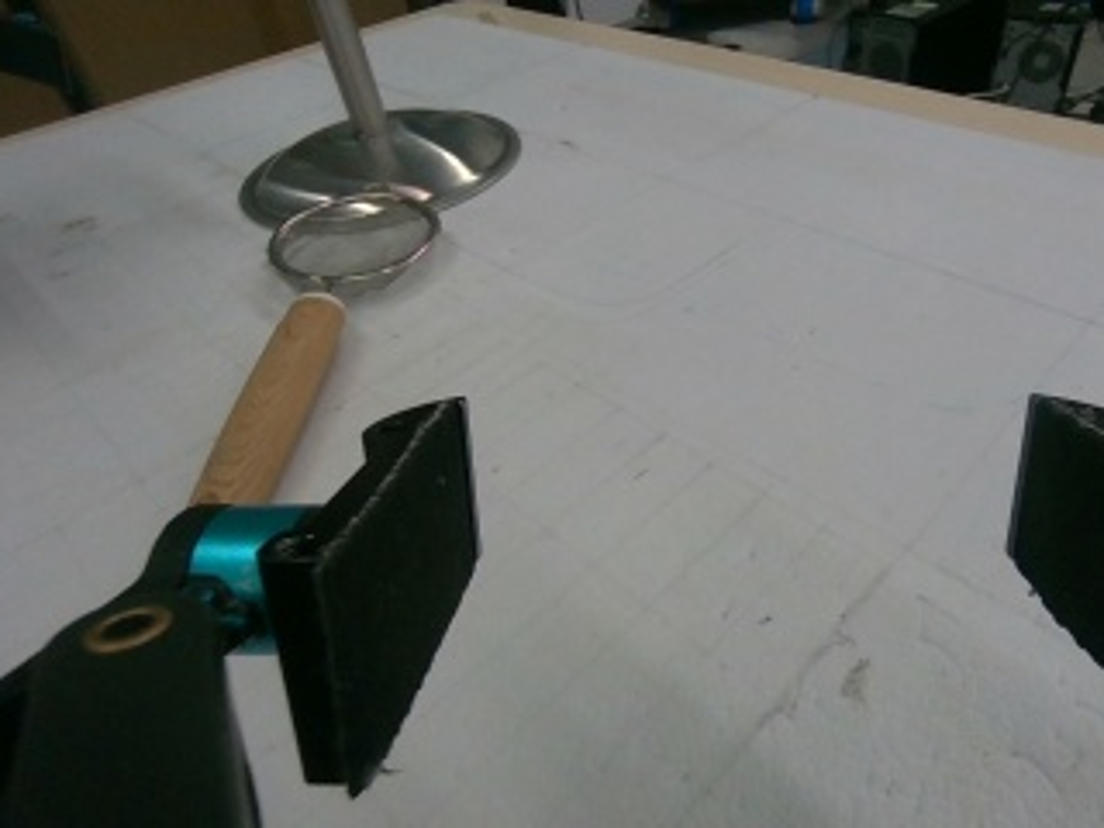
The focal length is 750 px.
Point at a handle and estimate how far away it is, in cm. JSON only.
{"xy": [257, 439], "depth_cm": 22.3}
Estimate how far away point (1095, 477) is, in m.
0.088
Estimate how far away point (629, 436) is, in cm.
23.4
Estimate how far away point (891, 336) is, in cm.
26.0
